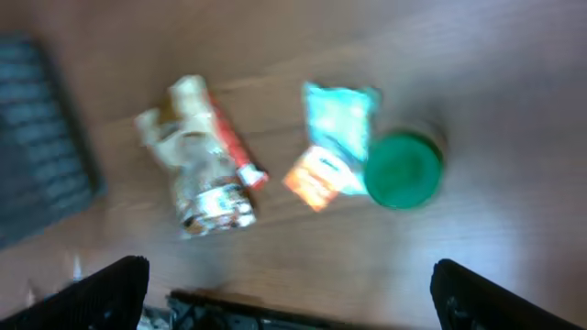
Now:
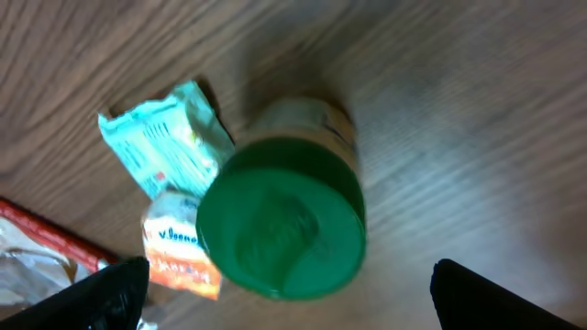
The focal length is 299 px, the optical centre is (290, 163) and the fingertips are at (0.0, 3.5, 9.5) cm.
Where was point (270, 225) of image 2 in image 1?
[399, 166]
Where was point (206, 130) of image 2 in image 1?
[372, 117]
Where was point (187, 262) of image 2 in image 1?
[321, 179]
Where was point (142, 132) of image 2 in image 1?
[336, 103]
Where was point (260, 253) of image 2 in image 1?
[386, 176]
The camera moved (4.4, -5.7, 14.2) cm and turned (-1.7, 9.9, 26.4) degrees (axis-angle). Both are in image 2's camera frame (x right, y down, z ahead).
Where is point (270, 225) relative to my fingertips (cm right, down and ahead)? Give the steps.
In image 1: (399, 166)
Lens distortion: small
With the camera's turn undone = (399, 166) rotated by (1.7, -9.9, -26.4) degrees = (334, 122)
Parallax in y = 122 - 225 = -103 px
Pixels from centre = 122 - 163 = -41 px
Depth = (focal length * move down - pixels from centre * move ahead) / parallax = (299 * (-5.7) - (-41) * 14.2) / (-103) = (-1704.3 - (-582.2)) / (-103) = -1122.1 / (-103) = 10.9 cm
Right of the camera = (x - centre x) * depth / focal length = (270 - 290) * 10.9 / 299 = -0.7 cm
Down from the camera = (y - centre y) * depth / focal length = (225 - 163) * 10.9 / 299 = 2.3 cm
Offset = (right, down, depth) - fingertips = (-0.7, 2.3, 10.9) - (0.0, 3.5, 9.5) = (-0.7, -1.2, 1.4) cm
Would the fingertips close on that exact spot? no
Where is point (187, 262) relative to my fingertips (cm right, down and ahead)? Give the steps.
In image 1: (321, 179)
Lens distortion: small
With the camera's turn undone = (321, 179) rotated by (1.7, -9.9, -26.4) degrees = (273, 167)
Parallax in y = 167 - 262 = -95 px
Pixels from centre = 167 - 163 = 4 px
Depth = (focal length * move down - pixels from centre * move ahead) / parallax = (299 * (-5.7) - 4 * 14.2) / (-95) = (-1704.3 - 56.8) / (-95) = -1761.1 / (-95) = 18.5 cm
Right of the camera = (x - centre x) * depth / focal length = (187 - 290) * 18.5 / 299 = -6.4 cm
Down from the camera = (y - centre y) * depth / focal length = (262 - 163) * 18.5 / 299 = 6.1 cm
Offset = (right, down, depth) - fingertips = (-6.4, 6.1, 18.5) - (0.0, 3.5, 9.5) = (-6.4, 2.6, 9.0) cm
Would the fingertips close on that exact spot? no
